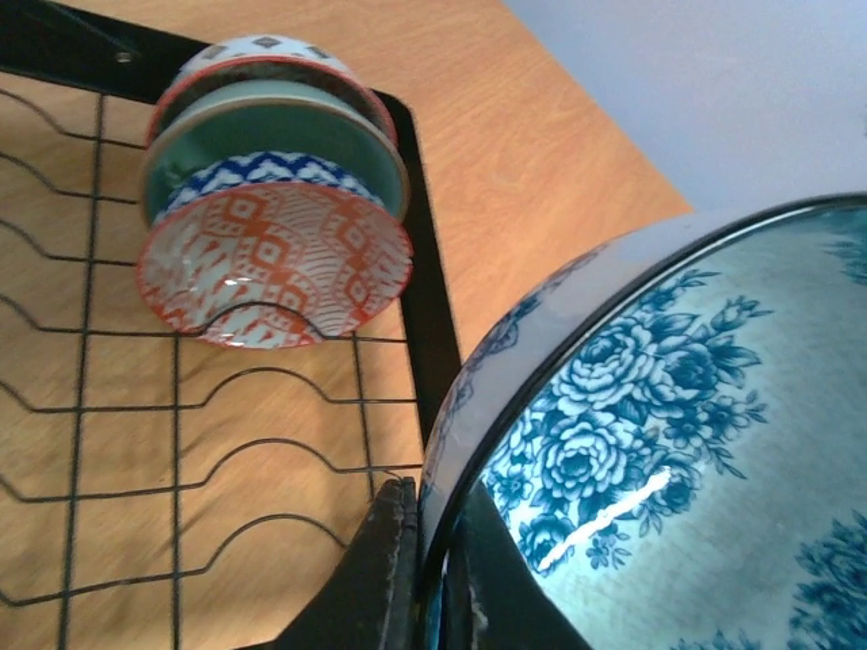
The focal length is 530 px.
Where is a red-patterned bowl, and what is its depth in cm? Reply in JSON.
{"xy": [266, 264], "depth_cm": 28.5}
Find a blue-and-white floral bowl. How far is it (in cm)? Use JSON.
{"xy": [657, 420], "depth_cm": 13.1}
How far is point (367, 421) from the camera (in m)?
0.303
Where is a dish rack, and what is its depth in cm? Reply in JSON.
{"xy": [122, 60], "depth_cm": 26.1}
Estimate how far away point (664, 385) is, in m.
0.127
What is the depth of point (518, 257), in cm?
41.6
